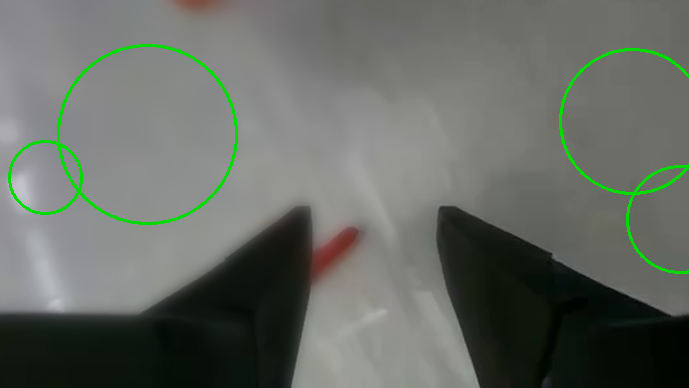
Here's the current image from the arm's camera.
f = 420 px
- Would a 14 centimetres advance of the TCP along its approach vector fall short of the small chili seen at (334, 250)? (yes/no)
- no
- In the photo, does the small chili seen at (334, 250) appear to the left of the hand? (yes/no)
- yes
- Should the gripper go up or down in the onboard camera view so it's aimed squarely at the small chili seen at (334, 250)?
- down
